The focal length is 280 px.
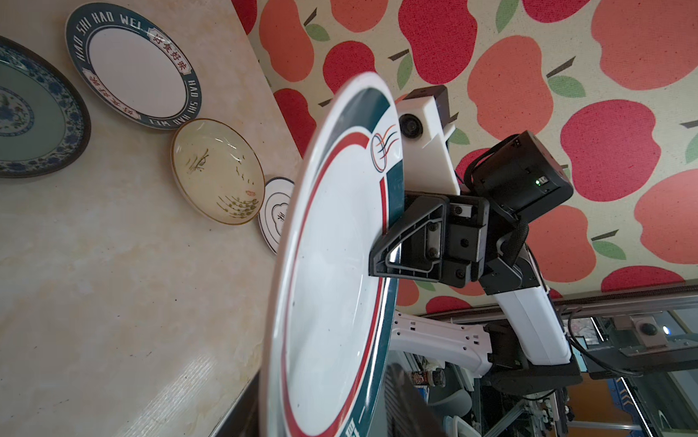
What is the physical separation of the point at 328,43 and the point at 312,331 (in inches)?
27.55

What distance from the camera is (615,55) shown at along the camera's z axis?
515 mm

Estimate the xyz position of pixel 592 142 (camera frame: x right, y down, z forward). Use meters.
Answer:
(0.465, -0.138, 0.573)

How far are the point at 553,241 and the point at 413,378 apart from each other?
0.530 meters

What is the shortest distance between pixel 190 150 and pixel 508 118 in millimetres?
616

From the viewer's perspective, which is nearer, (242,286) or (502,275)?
(502,275)

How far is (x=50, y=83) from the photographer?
30.7 cm

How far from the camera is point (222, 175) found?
0.490m

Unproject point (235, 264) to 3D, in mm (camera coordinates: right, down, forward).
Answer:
(-197, 74, 473)

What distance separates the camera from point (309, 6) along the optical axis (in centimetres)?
64.6

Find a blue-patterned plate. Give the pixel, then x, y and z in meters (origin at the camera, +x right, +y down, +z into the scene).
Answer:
[0, 104], at (-0.368, -0.112, 0.270)

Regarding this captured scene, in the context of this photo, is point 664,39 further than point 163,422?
Yes

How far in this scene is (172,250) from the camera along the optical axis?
38.8 cm

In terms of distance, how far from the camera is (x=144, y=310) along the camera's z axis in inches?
13.37

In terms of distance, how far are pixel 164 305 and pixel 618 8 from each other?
825mm

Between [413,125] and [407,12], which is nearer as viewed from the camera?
[413,125]

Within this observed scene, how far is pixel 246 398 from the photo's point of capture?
0.244ft

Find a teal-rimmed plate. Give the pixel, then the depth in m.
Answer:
(135,64), 0.408 m

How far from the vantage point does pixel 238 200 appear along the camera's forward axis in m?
0.506
